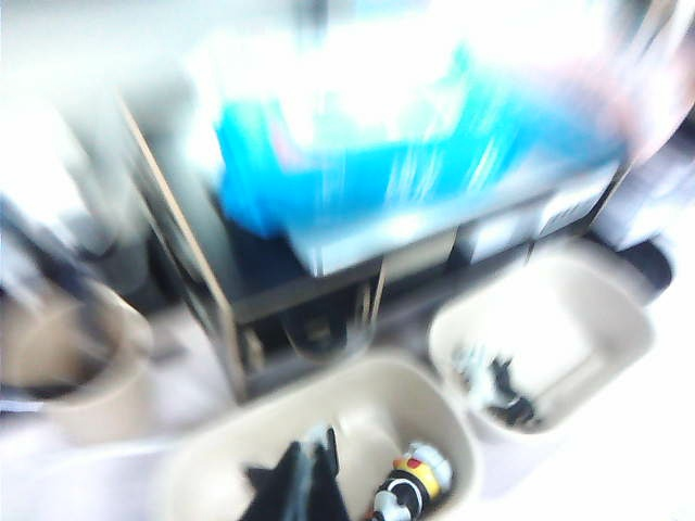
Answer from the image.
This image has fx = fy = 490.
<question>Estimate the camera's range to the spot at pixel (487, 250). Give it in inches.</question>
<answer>16.7in or so.</answer>
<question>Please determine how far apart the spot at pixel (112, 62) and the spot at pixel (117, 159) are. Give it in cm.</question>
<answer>Estimated: 7.6cm.</answer>
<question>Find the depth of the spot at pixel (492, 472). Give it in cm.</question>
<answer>That's 35.2cm.</answer>
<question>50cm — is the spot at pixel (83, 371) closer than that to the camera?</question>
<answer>Yep</answer>
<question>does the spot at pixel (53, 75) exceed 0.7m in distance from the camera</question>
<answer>Nope</answer>
